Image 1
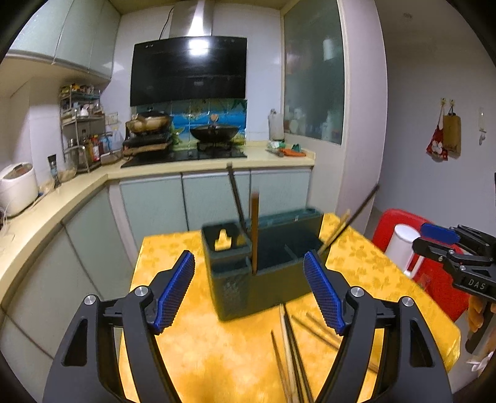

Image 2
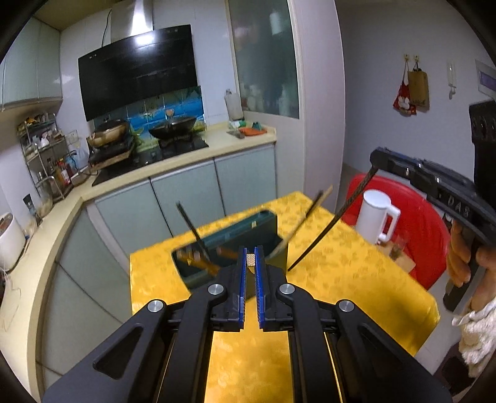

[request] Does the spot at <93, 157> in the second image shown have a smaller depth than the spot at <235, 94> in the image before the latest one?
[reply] yes
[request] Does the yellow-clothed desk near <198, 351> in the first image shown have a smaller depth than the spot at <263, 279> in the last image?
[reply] no
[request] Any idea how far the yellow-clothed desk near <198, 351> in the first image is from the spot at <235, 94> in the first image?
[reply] 1.419 meters
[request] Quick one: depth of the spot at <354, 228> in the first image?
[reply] 1.026 meters
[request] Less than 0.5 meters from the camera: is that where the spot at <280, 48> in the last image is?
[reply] no
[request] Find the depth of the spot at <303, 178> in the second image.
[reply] 0.988 meters
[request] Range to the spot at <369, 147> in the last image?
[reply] 1.841 meters
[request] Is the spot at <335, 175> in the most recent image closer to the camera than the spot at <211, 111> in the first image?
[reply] yes
